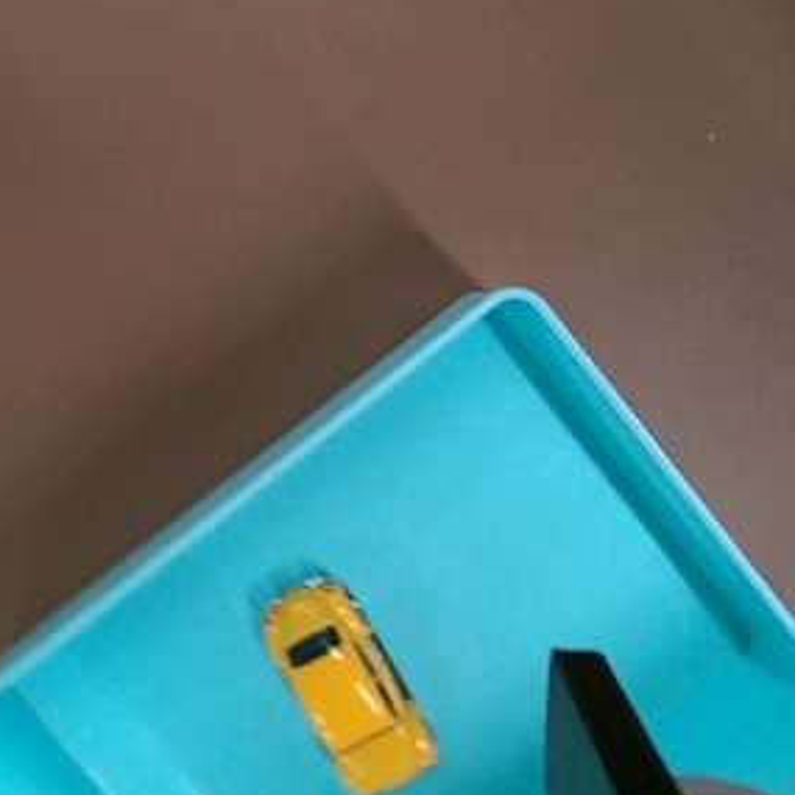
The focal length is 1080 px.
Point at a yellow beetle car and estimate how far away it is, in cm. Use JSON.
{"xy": [364, 709], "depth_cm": 48.8}
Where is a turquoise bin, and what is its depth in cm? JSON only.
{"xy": [132, 785], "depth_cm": 53.0}
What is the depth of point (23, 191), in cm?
50.4
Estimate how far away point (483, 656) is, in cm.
52.3
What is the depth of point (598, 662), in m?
0.141
